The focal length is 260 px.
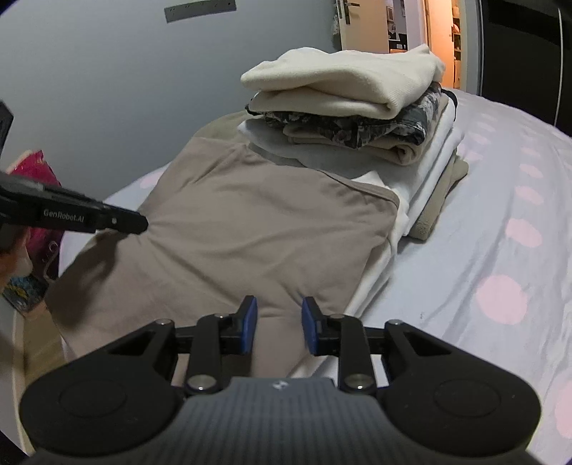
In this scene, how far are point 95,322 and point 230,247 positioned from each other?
125mm

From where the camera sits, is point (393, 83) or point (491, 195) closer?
point (393, 83)

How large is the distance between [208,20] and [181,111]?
1.887 feet

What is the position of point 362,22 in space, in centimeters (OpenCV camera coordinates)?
(64.5, -177.3, 157.9)

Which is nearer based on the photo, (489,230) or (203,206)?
(203,206)

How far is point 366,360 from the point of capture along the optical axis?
2.57 inches

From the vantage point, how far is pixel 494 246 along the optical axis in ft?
0.909

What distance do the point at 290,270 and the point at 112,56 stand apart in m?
1.449

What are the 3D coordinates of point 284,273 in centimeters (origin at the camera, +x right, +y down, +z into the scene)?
(0.0, 2.1, 16.8)

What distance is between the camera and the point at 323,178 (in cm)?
23.5

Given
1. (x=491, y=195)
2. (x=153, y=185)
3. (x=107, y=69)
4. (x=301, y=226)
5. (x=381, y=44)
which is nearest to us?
(x=301, y=226)

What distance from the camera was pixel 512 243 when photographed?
10.80 inches

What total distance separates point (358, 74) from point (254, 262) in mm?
190

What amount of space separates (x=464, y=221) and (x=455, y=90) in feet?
4.004

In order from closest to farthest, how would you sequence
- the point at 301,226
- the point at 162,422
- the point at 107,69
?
the point at 162,422, the point at 301,226, the point at 107,69

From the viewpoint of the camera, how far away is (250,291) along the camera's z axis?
156 mm

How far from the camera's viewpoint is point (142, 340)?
7.6cm

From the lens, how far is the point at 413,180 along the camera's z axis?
0.857ft

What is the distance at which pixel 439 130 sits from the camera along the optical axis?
1.010 ft

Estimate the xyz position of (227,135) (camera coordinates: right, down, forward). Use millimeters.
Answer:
(-119, -225, 537)

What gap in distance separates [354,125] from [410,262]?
0.164m

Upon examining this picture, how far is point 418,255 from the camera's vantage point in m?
0.289

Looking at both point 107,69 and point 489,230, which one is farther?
point 107,69
